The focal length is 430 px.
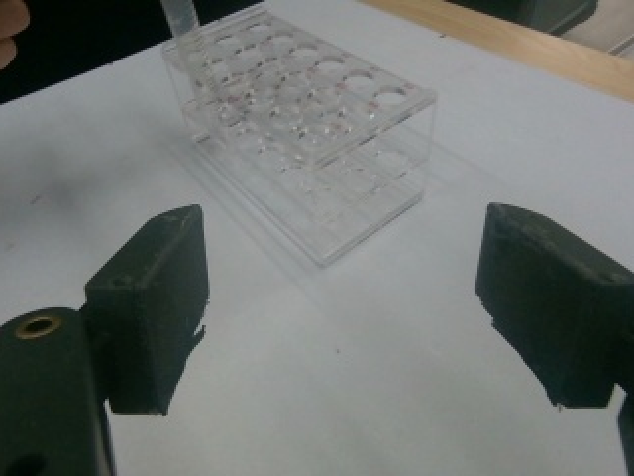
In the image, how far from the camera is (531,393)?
0.608ft

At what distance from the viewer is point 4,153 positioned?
327 mm

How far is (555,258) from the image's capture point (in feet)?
0.253

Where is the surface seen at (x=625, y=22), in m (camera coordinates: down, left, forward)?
(-0.899, -1.287, 1.797)

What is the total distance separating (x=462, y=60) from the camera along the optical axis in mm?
368

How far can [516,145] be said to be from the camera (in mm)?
291

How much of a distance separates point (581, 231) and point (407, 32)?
262mm

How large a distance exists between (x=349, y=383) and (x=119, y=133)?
265 millimetres

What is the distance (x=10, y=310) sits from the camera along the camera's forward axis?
0.762 feet

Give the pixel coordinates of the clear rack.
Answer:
[310, 119]

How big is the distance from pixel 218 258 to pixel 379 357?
0.106m

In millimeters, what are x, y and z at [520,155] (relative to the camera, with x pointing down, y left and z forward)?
(-54, -134, 284)

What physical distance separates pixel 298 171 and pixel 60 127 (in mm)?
254

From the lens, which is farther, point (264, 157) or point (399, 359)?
point (264, 157)

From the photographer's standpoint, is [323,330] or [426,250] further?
[426,250]

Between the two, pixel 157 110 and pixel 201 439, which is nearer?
pixel 201 439

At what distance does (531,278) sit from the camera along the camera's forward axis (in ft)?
0.274

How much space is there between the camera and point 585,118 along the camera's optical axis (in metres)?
0.305
